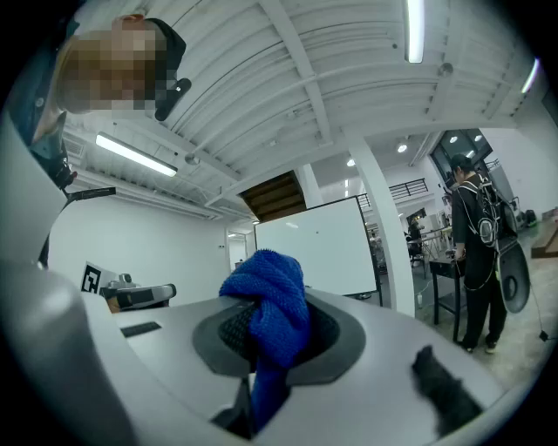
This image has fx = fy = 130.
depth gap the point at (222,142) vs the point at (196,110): 54 cm.
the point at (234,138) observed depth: 159 cm.
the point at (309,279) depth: 76 cm.
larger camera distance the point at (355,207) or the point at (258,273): The point at (355,207).
